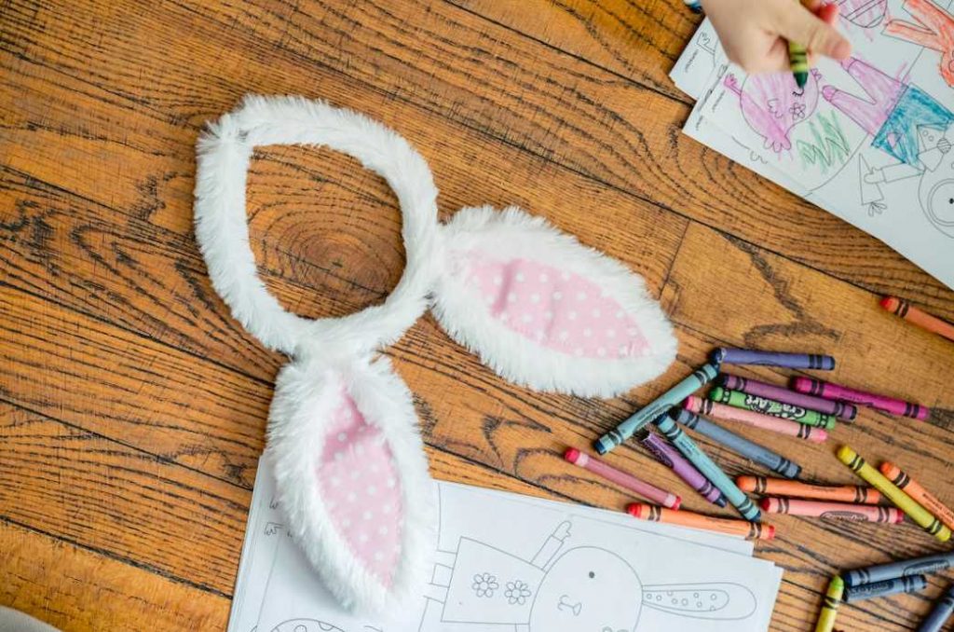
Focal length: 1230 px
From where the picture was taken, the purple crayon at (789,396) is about 754 mm away.
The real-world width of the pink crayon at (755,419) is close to 9 mm.
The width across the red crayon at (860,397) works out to 8 mm.
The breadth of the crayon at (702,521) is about 7 mm.
